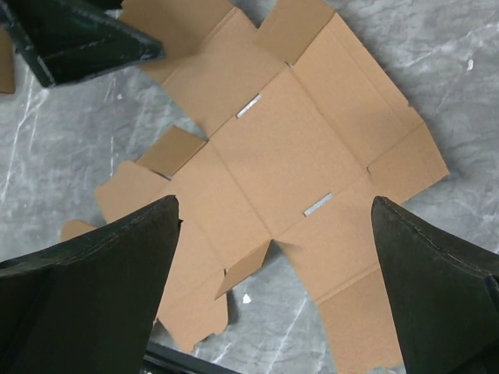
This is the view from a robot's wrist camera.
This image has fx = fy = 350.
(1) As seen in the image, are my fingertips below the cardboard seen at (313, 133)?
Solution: yes
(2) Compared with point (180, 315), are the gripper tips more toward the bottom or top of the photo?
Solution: top
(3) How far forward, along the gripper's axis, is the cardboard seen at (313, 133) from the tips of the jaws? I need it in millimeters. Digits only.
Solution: 118
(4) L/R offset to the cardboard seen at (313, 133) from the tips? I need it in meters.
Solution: right by 0.027
